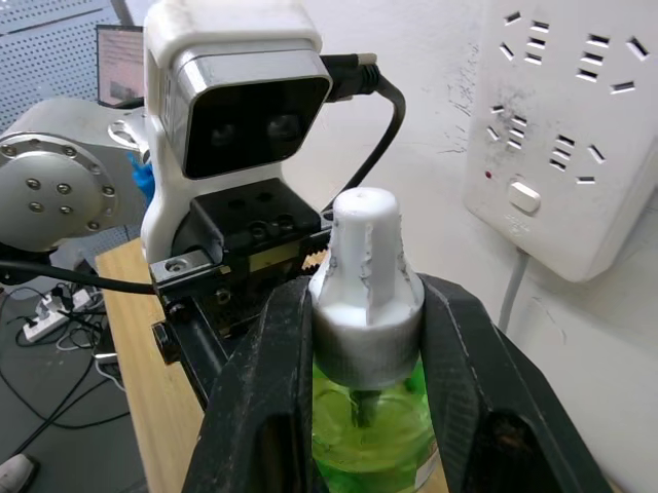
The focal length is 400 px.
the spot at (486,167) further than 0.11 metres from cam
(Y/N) Y
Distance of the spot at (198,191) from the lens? About 0.148 metres.
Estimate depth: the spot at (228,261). I'd say 0.132 metres.
